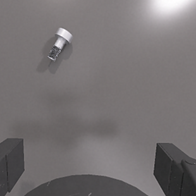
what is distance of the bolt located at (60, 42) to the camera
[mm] 148 millimetres
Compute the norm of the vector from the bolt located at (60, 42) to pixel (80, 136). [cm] 8.9 centimetres
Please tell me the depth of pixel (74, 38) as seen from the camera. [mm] 162 millimetres
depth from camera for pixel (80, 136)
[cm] 16.2 centimetres
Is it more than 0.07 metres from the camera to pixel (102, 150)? yes
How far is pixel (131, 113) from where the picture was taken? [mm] 174 millimetres
